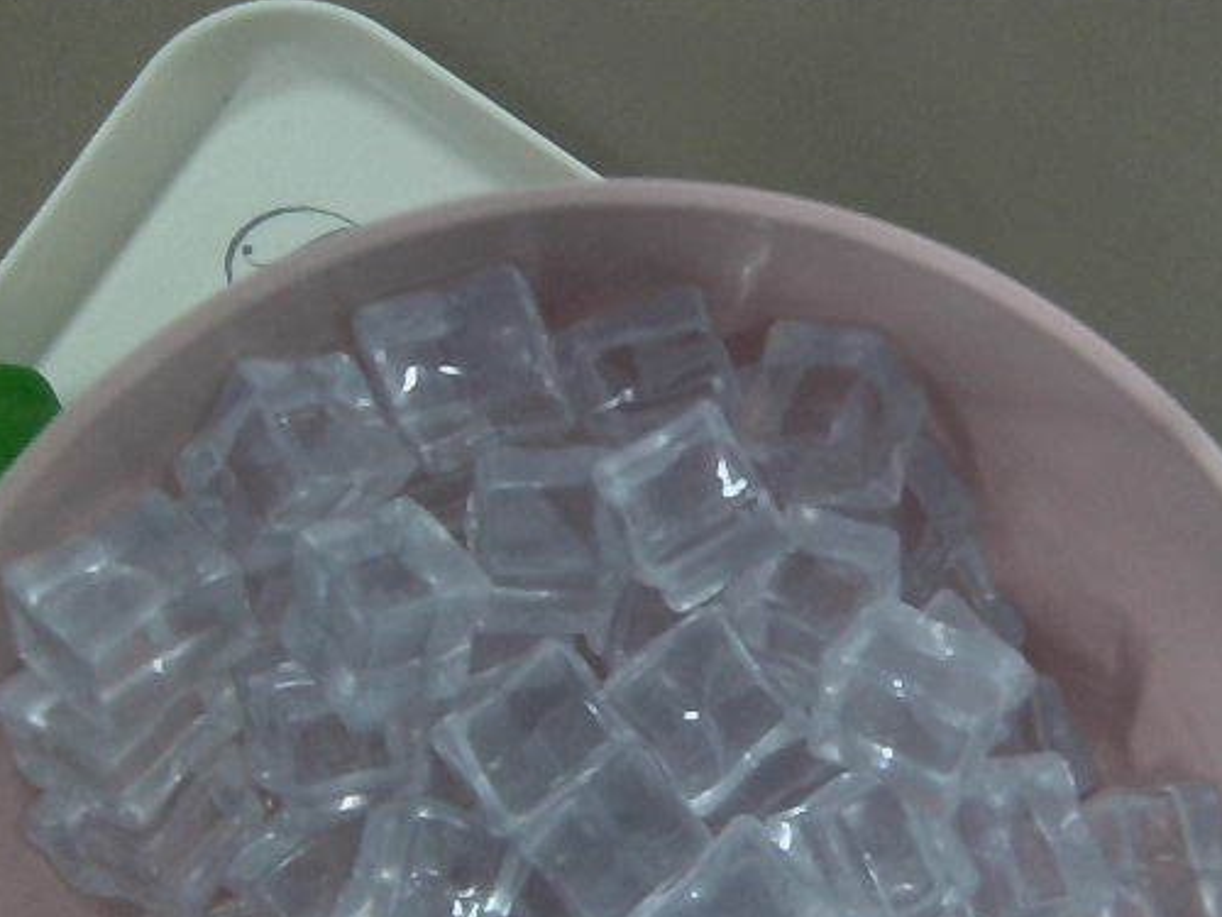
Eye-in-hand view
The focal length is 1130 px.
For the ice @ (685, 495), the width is 2.2 centimeters.
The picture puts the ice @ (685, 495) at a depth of 17.0 centimeters.
